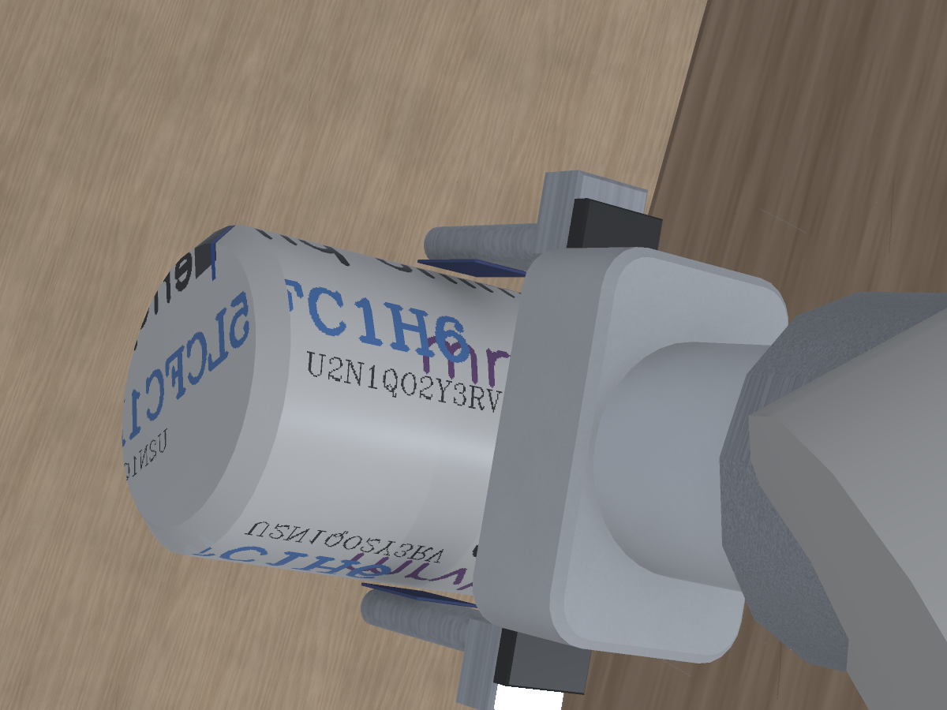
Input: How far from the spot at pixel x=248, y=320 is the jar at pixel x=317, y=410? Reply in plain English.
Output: Straight line: 27 mm.
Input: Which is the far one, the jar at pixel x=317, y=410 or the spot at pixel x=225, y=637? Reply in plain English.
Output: The spot at pixel x=225, y=637 is farther.
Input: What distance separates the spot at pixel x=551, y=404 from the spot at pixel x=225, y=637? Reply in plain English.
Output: Straight line: 1198 mm.
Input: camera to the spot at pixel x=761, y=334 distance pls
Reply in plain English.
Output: About 446 mm.
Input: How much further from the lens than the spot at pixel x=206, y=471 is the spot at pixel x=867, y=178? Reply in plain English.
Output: 390 mm, approximately.
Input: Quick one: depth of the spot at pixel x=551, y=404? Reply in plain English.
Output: About 431 mm.
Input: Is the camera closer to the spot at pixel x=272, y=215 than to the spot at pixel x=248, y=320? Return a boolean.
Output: False
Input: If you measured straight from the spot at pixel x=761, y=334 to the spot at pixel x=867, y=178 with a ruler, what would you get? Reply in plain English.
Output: It comes to 445 mm.
